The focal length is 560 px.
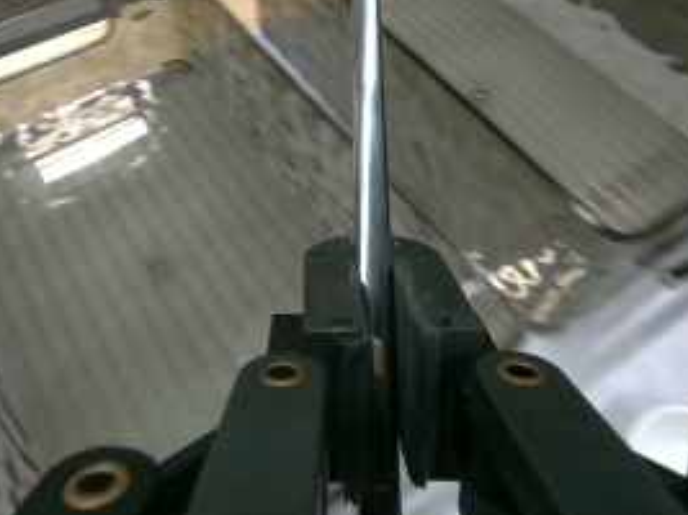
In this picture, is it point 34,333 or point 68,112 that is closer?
point 34,333

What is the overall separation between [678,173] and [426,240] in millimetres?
137

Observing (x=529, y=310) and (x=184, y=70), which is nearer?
(x=529, y=310)

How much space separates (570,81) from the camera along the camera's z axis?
32.4 centimetres

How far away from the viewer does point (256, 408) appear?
0.210ft

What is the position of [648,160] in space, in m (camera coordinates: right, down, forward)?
(0.156, -0.050, 0.292)

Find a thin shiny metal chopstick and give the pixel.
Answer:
[369, 101]

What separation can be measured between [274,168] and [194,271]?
68 mm

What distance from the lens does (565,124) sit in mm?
305

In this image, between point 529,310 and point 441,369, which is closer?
point 441,369

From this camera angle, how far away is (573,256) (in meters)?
0.194

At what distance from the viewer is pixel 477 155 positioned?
21.4cm

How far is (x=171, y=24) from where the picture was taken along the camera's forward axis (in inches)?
11.93

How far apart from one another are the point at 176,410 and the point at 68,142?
0.537 feet

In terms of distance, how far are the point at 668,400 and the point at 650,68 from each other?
7.01 inches

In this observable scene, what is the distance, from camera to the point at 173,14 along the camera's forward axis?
0.969 ft

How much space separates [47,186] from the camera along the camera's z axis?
0.275 m

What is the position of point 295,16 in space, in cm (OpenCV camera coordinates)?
(-2.6, -12.9, 29.5)
